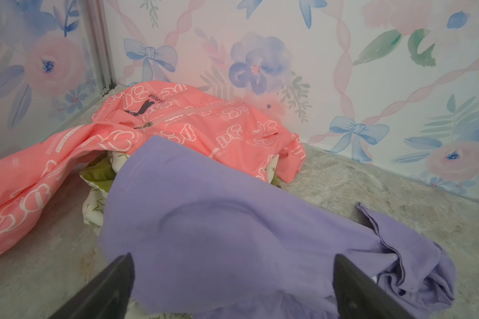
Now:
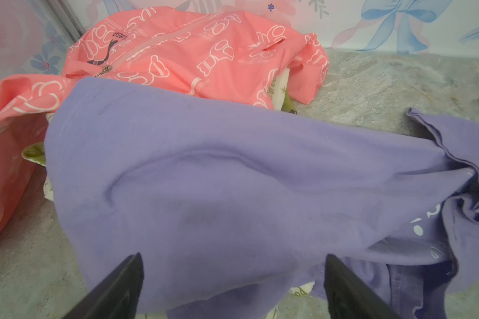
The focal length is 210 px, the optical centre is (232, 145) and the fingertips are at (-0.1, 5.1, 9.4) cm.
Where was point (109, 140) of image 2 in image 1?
[169, 183]
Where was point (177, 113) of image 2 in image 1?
[215, 174]
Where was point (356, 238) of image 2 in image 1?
[321, 287]
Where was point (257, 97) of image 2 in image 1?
[259, 172]
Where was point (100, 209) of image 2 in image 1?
[150, 232]
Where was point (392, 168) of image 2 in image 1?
[346, 244]
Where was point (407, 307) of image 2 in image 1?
out of view
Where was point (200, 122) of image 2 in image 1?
[229, 184]
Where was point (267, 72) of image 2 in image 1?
[267, 155]
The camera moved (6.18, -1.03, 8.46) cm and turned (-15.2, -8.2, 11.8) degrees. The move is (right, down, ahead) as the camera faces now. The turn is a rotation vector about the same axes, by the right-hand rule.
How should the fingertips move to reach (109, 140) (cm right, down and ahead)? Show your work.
Same point in image 1: (169, 183)
Lens distortion: small
Without the rotation = (169, 183) rotated by (15.2, 8.2, -11.8) degrees = (204, 135)
Disparity in x = 204 - 109 = 95 px
Pixels from centre = 204 - 232 = -28 px
Depth = (focal length * move right - pixels from centre * move ahead) / disparity = (210 * 6.18 - (-28) * 8.46) / 95 = (1297.8 - (-236.88)) / 95 = 1534.68 / 95 = 16.2 cm
Right of the camera = (x - centre x) * depth / focal length = (109 - 232) * 16.2 / 210 = -9.5 cm
Down from the camera = (y - centre y) * depth / focal length = (140 - 145) * 16.2 / 210 = -0.4 cm
Offset = (right, down, depth) - fingertips = (-9.5, -0.4, 16.2) - (-0.1, 5.1, 9.4) = (-9.4, -5.5, 6.8) cm
Between the fingers? no
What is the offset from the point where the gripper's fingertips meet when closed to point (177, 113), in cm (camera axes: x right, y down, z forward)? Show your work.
Same point in image 1: (215, 174)
Lens distortion: small
Without the rotation = (215, 174) rotated by (15.2, 8.2, -11.8) degrees = (246, 118)
Disparity in x = 246 - 177 = 69 px
Pixels from centre = 246 - 232 = 14 px
Depth = (focal length * move right - pixels from centre * move ahead) / disparity = (210 * 6.18 - 14 * 8.46) / 69 = (1297.8 - 118.44) / 69 = 1179.36 / 69 = 17.1 cm
Right of the camera ~ -4.4 cm
Down from the camera ~ -2.4 cm
Offset = (right, down, depth) - fingertips = (-4.4, -2.4, 17.1) - (-0.1, 5.1, 9.4) = (-4.3, -7.5, 7.7) cm
Between the fingers? no
